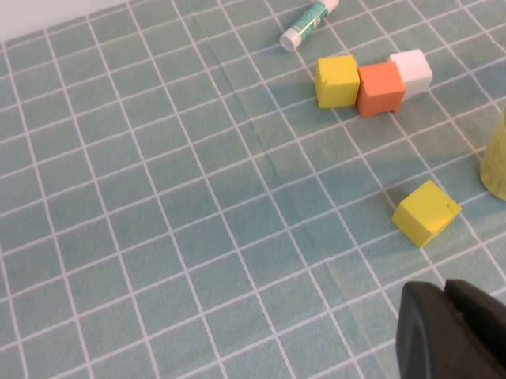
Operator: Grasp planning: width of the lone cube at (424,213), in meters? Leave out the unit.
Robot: 0.047
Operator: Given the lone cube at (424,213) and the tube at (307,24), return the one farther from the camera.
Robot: tube
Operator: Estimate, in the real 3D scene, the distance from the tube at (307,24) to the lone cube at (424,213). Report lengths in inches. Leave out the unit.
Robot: 9.3
